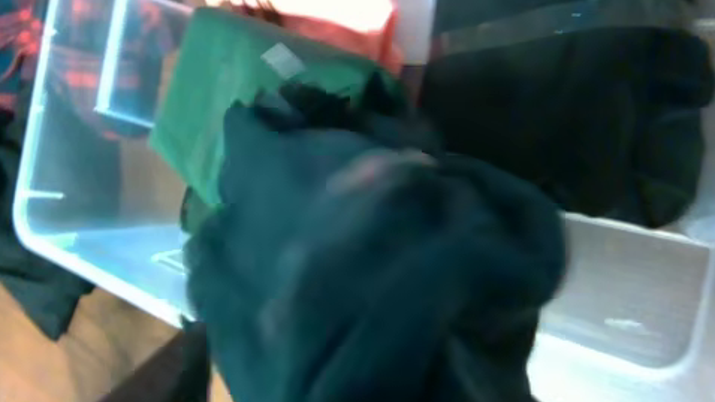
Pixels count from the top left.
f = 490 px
Query: Locate any container with one point.
Result: (657, 307)
